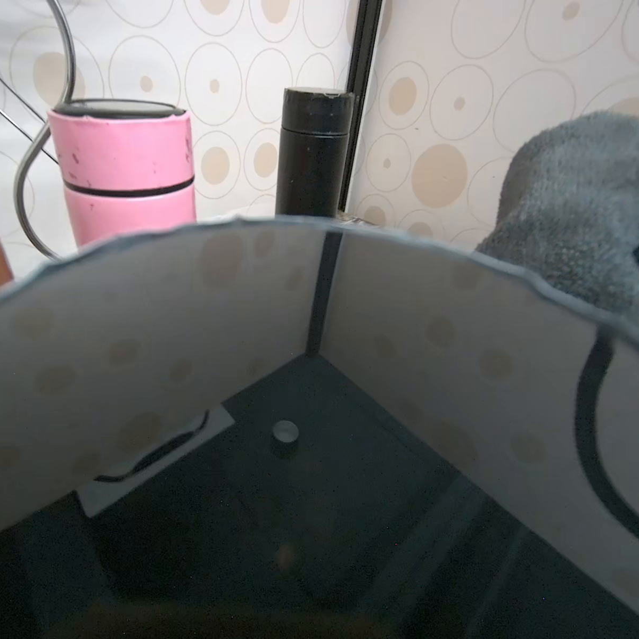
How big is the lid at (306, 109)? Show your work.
True size ≈ 6.0 cm
Edges: (282, 108), (351, 113)
Size in the image = √((351 - 282)² + (113 - 108)²) = 69 px
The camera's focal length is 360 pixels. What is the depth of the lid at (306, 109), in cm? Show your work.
Depth = focal length · true size / size in the image = 360 · 6.0 / 69 = 31.3 cm
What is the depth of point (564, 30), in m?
0.481
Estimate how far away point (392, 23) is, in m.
0.646
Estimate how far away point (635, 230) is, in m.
0.109
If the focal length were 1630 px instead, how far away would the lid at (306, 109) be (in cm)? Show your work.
Depth = focal length · true size / size in the image = 1630 · 6.0 / 69 = 141.7 cm
